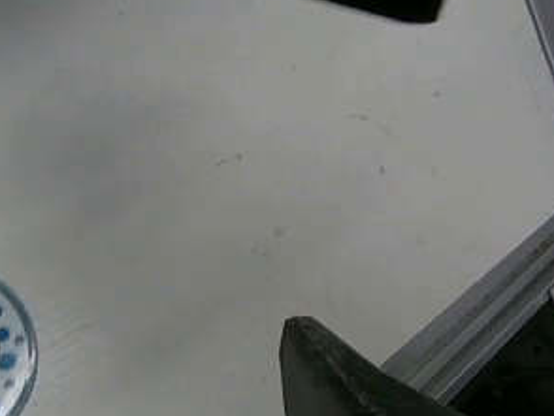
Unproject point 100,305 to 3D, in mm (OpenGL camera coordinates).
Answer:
(-83, -46, -341)

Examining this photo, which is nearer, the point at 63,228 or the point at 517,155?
the point at 63,228

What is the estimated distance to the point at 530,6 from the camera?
0.65m

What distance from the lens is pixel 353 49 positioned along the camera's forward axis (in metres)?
0.48

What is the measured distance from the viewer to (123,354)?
1.135ft

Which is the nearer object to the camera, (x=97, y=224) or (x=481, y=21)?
(x=97, y=224)

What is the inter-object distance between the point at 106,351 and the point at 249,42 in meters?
0.19

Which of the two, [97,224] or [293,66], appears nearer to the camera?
[97,224]

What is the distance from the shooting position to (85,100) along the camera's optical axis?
1.152ft

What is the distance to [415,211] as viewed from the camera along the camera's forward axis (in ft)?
1.66

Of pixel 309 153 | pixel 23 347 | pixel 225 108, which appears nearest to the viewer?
pixel 23 347

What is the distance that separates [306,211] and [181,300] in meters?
0.10

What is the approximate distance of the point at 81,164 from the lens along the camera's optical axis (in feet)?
1.13

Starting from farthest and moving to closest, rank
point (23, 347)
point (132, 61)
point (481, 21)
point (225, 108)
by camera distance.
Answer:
point (481, 21), point (225, 108), point (132, 61), point (23, 347)

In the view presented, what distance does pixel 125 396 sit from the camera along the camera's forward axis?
34.3 centimetres

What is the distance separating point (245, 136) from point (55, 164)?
0.12m

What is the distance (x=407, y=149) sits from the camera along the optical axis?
0.51 meters

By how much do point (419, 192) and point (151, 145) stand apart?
20.9 cm

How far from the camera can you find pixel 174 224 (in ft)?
1.23

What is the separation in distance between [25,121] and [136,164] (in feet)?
0.20

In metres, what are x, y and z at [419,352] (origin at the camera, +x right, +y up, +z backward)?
(0.090, -0.094, -0.492)

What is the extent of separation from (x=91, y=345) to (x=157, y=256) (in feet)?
0.19

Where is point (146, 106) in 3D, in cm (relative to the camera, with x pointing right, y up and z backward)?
(-6.7, 5.2, -37.4)
